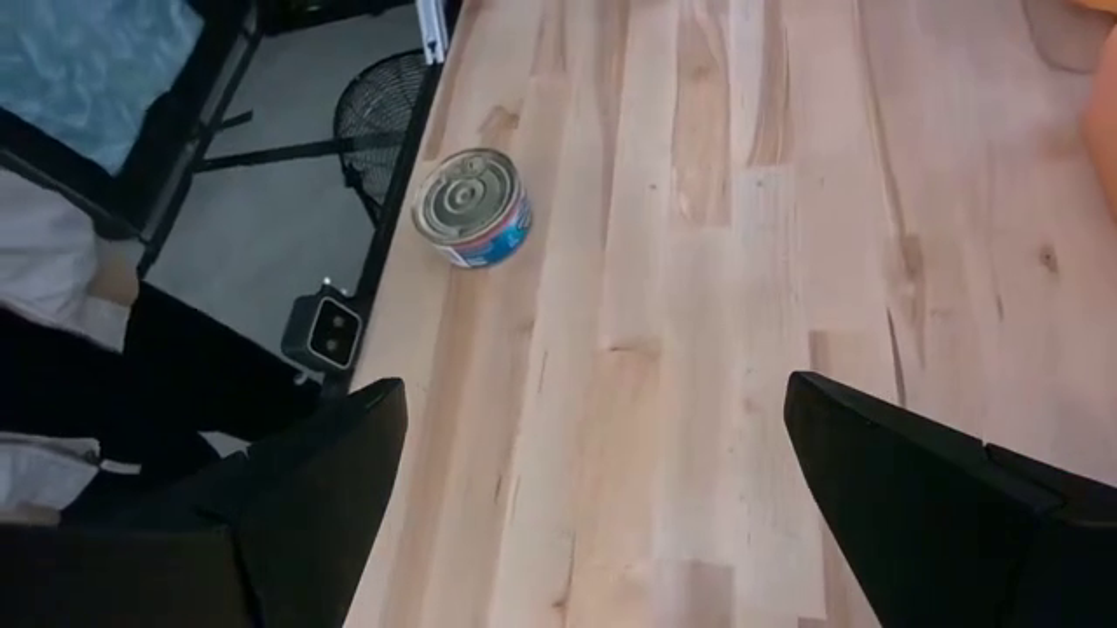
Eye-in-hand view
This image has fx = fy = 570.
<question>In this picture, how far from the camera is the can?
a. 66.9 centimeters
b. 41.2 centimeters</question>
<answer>b</answer>
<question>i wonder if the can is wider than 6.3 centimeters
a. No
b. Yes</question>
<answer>b</answer>
